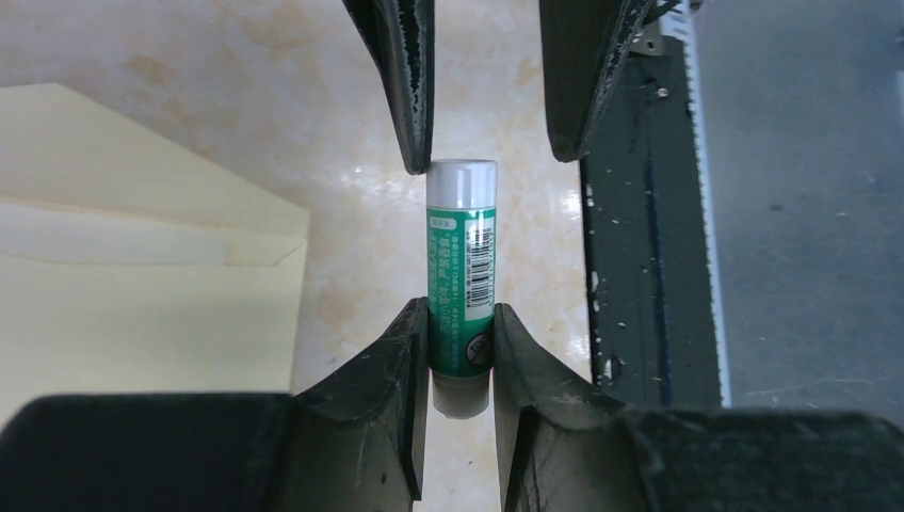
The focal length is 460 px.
**Question:** Ignore everything else; how wide is the green glue stick?
(A) 0.7 inches
(B) 1.4 inches
**Answer:** A

**Question:** What would the green glue stick measure tip to tip?
(A) 1.4 inches
(B) 2.9 inches
**Answer:** B

**Question:** How long would a straight line from the green glue stick near column 459, row 178 to the small white cap near column 459, row 392 be?
(A) 1.2 inches
(B) 2.3 inches
**Answer:** B

